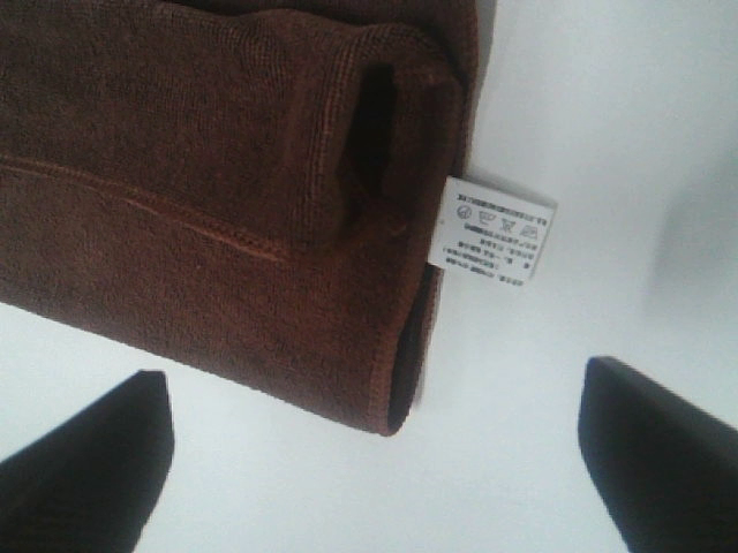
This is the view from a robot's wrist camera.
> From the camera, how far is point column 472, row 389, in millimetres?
175 mm
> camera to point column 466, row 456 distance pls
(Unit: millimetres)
184 mm
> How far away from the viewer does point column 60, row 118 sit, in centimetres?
18.7 cm
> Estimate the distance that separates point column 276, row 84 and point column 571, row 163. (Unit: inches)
3.1 in
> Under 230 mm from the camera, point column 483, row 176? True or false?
true
